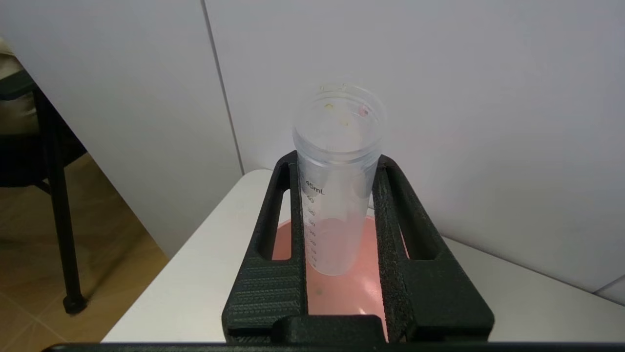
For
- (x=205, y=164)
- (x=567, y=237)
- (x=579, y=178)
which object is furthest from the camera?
(x=205, y=164)

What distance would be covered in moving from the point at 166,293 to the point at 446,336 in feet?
1.01

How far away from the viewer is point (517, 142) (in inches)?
9.18

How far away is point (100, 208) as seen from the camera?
4.571 feet

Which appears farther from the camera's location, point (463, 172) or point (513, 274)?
point (513, 274)

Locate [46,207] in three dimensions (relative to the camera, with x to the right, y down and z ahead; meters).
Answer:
(-1.187, 0.153, 1.406)

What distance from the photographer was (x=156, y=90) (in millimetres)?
384

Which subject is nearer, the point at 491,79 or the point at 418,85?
the point at 491,79

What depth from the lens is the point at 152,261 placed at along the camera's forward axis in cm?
121.0

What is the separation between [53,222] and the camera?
4.436 feet

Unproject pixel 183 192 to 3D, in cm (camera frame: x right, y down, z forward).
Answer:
(-23.4, 3.6, 58.4)

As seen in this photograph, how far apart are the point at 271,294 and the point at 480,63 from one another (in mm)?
207

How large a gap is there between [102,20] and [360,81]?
0.942 feet

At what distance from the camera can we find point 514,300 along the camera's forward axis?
0.29m

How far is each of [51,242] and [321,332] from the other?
1.65 meters

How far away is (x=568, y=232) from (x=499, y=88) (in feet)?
0.51

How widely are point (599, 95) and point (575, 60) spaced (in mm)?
28

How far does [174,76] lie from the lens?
0.35 m

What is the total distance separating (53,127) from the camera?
755 mm

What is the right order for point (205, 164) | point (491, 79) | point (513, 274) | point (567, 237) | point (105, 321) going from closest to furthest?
point (491, 79) < point (567, 237) < point (513, 274) < point (205, 164) < point (105, 321)

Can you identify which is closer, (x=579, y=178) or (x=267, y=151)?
(x=579, y=178)

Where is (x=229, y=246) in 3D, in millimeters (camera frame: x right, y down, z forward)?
(-86, 79, 342)

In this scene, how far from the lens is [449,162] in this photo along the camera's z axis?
0.900 feet
